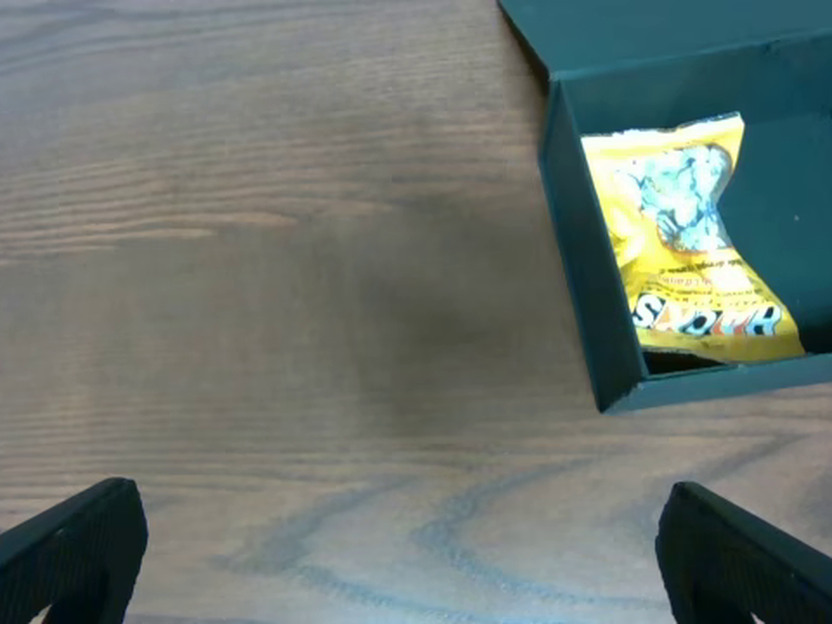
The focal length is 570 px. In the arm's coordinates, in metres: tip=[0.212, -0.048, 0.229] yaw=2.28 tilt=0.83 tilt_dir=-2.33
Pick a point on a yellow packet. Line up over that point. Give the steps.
Yellow packet: at (709, 312)
Going straight down, the gripper lands at: (439, 524)
Offset right in the picture ≈ 0.150 m
Offset up in the picture ≈ 0.109 m
Picture right, in the arm's axes = (cos(yaw), sin(yaw)) = (cos(2.28), sin(2.28)) = (-0.651, 0.759)
Picture up, in the arm's axes = (-sin(yaw), cos(yaw)) = (-0.759, -0.651)
Move = offset right · picture right + offset up · picture up = 0.150 · (-0.651, 0.759) + 0.109 · (-0.759, -0.651) = (-0.180, 0.043) m
New position = tip + move = (0.212, -0.048) + (-0.180, 0.043) = (0.032, -0.005) m
Length of the move = √((-0.180)² + 0.043²) = 0.185 m
Lined up to begin with (within 0.02 m)? 0.185 ≥ 0.02, so no
